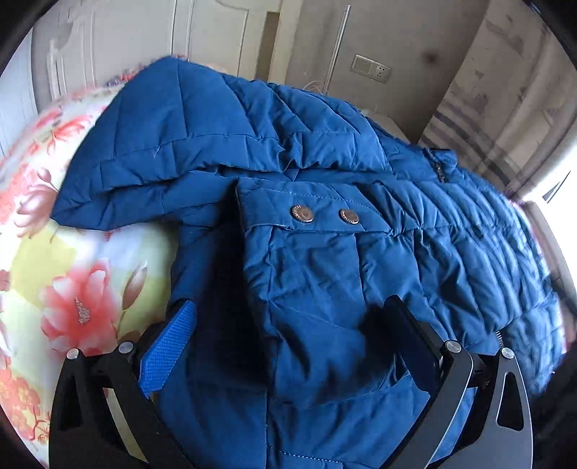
How far from the camera would you say the spot at pixel (397, 336) is?
=> Roughly 3.4 inches
Which is further off, the wall socket plate at (371, 68) or the spot at pixel (380, 374)?
=> The wall socket plate at (371, 68)
What's the camera depth reading for the spot at pixel (395, 360)?
=> Roughly 3.4 inches
whats closer to the camera the spot at pixel (345, 63) or the spot at pixel (414, 296)
=> The spot at pixel (414, 296)
